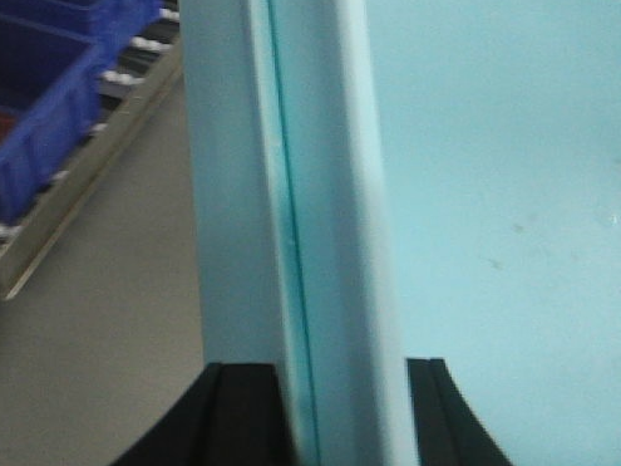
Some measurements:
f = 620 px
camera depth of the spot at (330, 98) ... 11 cm
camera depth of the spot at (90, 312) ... 119 cm
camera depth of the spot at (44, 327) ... 116 cm
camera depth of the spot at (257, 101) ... 12 cm
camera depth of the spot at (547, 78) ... 23 cm
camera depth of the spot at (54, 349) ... 115 cm
